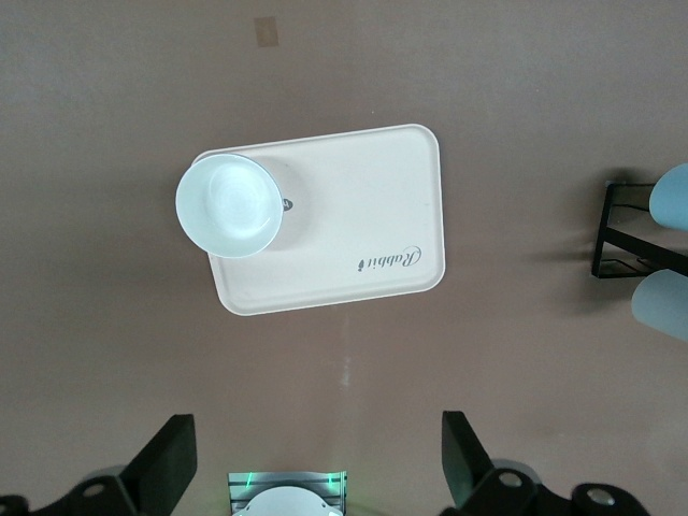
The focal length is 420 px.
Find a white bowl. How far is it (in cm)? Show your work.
Location: (230, 210)
Edges: (176, 205), (282, 205)
Apparent span = 282 − 176 = 106 px
Physical span ≈ 11.8 cm
Depth = focal length × physical span / apparent span = 420 × 11.8 / 106 = 46.8 cm
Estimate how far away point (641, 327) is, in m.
0.621
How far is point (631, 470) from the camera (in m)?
0.712
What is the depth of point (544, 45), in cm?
48.6
